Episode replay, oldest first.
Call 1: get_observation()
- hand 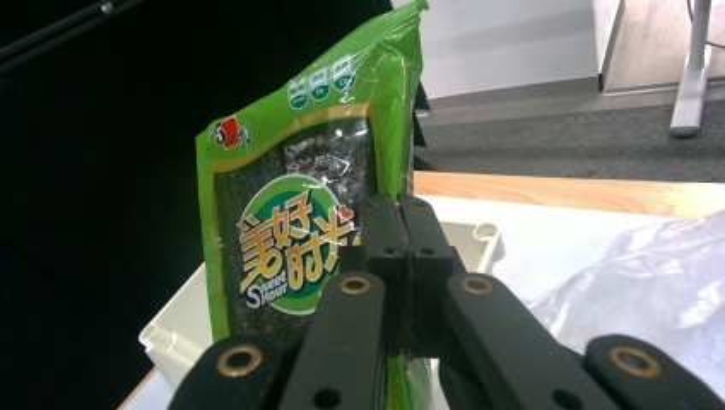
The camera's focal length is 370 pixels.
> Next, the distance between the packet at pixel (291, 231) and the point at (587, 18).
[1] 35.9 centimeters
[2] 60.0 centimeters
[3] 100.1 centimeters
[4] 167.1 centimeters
4
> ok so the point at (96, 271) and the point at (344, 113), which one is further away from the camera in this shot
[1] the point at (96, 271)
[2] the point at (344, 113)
1
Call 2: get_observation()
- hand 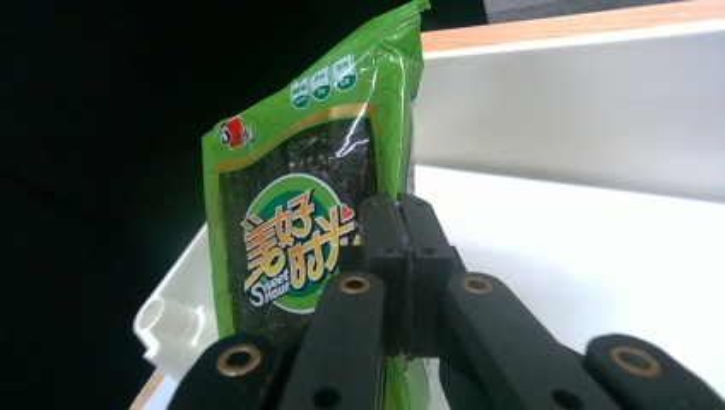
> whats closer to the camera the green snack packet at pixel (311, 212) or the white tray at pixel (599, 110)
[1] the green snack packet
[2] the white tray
1
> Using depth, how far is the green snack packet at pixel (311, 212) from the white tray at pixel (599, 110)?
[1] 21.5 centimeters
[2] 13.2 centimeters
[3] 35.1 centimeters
2
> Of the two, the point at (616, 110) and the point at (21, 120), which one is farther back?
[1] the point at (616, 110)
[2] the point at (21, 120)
2
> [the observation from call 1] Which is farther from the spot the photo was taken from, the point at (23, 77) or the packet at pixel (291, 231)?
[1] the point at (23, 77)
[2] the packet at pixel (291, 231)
1
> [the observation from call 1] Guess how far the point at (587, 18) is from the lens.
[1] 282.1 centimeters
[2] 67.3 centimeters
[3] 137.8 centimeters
3
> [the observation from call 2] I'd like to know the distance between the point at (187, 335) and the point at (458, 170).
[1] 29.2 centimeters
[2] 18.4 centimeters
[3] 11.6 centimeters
2
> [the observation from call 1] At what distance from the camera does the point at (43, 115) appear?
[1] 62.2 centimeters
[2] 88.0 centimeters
2
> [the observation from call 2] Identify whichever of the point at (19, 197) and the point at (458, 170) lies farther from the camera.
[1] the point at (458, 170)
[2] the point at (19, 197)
2
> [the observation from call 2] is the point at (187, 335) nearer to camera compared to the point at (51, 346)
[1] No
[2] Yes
2
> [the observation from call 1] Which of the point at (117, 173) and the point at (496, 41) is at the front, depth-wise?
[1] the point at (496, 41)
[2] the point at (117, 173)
2
